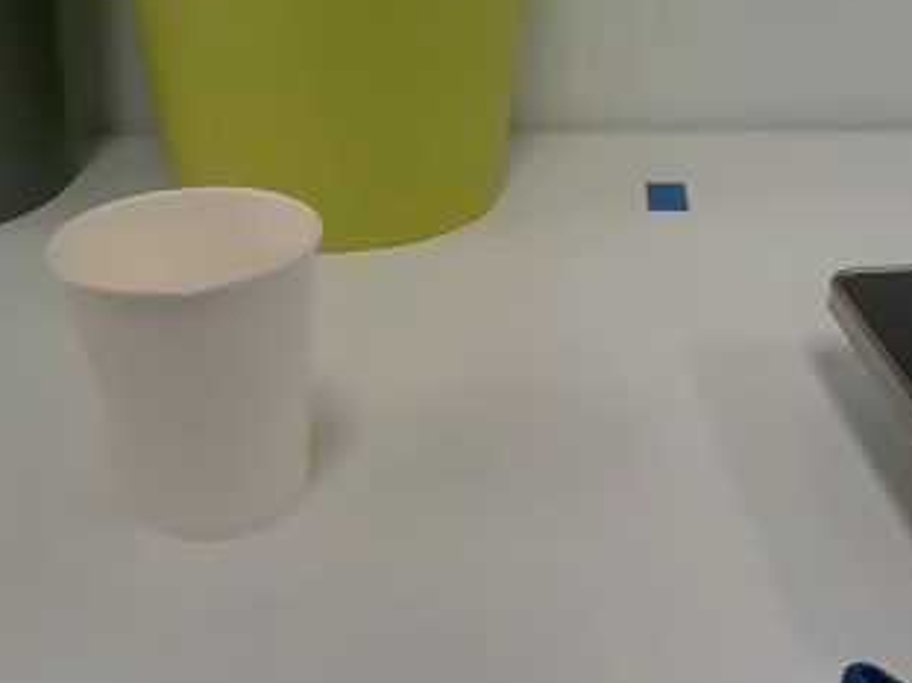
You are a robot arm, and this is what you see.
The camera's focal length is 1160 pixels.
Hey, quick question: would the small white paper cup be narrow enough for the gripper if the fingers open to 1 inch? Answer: No
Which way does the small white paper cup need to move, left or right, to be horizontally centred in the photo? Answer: Right
